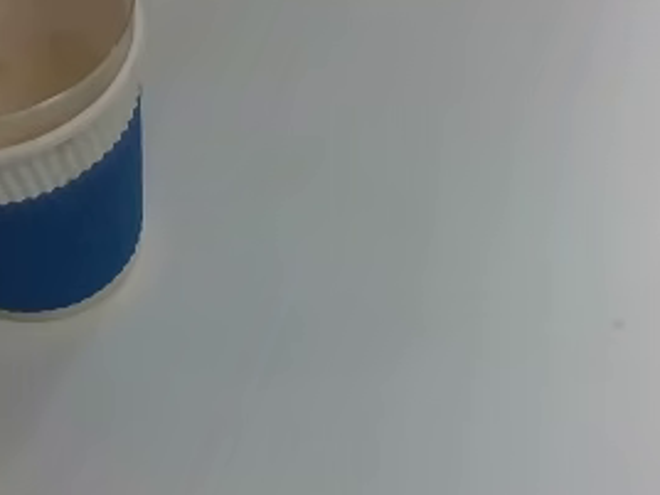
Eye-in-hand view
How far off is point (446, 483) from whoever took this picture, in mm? 369 mm.
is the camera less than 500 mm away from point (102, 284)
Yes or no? Yes.
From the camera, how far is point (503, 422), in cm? 38.0 cm.
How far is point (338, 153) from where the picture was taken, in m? 0.434 m.
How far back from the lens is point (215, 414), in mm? 381 mm.
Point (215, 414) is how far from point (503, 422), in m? 0.074 m.
